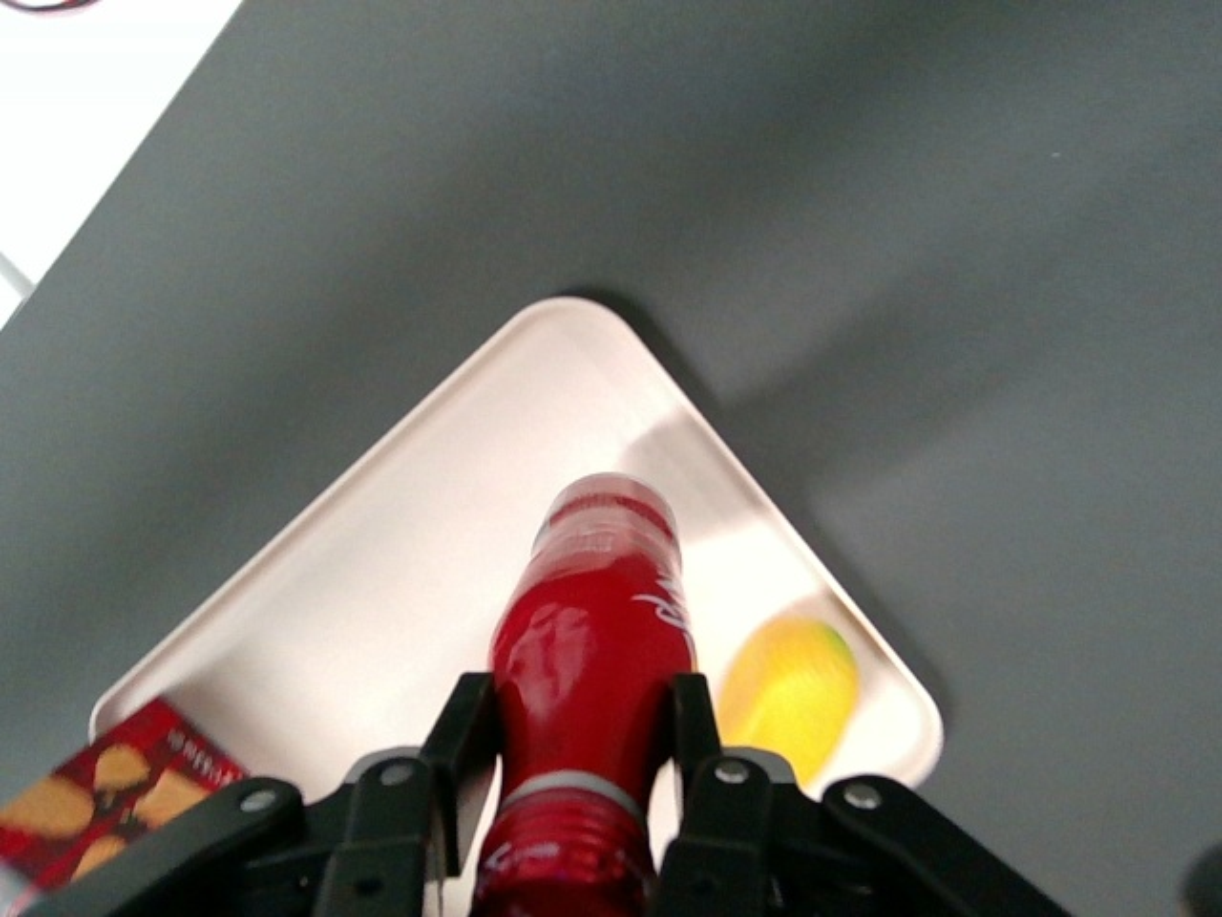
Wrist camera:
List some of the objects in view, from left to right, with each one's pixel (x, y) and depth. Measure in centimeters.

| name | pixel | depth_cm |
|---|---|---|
| red cookie box | [151, 767] | 34.7 |
| white tray | [344, 639] | 34.5 |
| yellow mango | [789, 690] | 27.7 |

